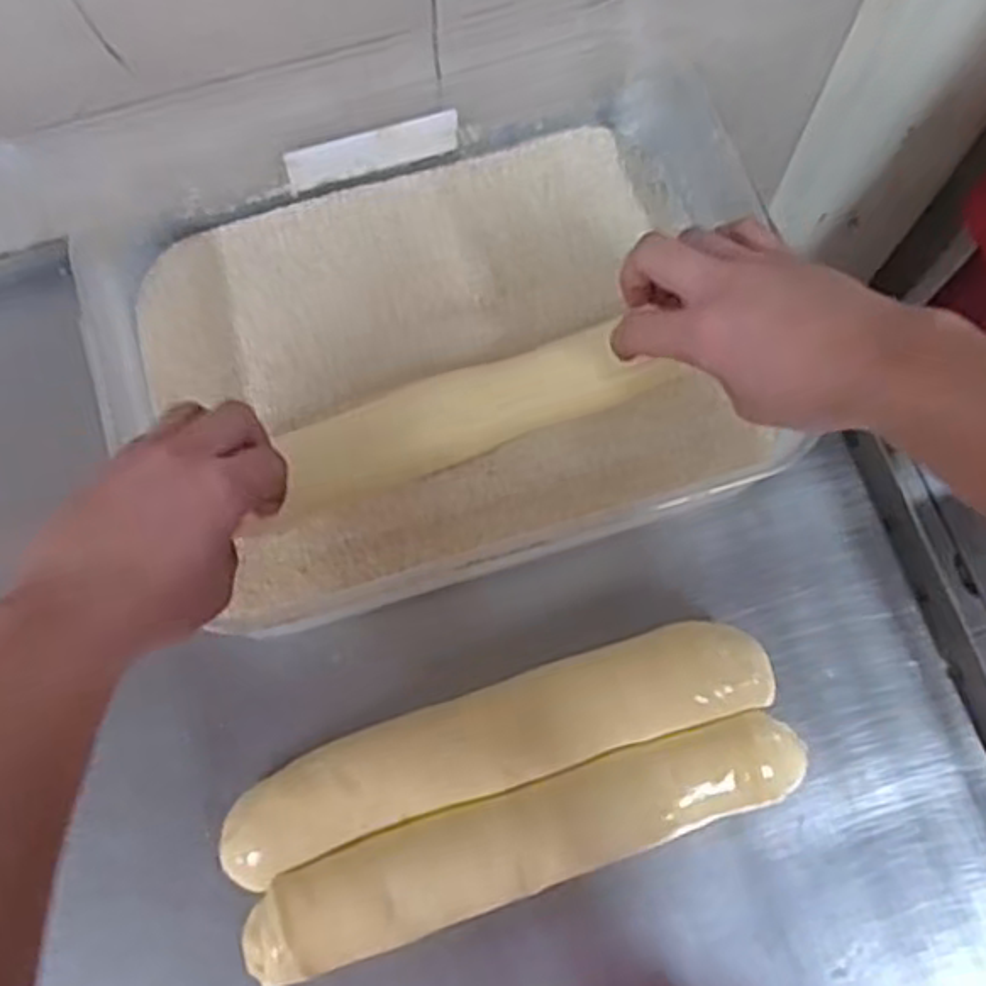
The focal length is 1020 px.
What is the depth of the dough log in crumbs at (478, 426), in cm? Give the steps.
Edges: (240, 529), (680, 365)
Physical size ≈ 27.8 cm
Size in the image = √((680 − 240)² + (529 − 365)²) = 470 px
Depth = focal length × physical size ÷ size in the image = 1020 × 27.8 ÷ 470 = 60.3 cm
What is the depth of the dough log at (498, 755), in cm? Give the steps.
Edges: (218, 845), (761, 646)
Physical size ≈ 31.5 cm
Size in the image = √((761 − 218)² + (845 − 646)²) = 578 px
Depth = focal length × physical size ÷ size in the image = 1020 × 31.5 ÷ 578 = 55.6 cm
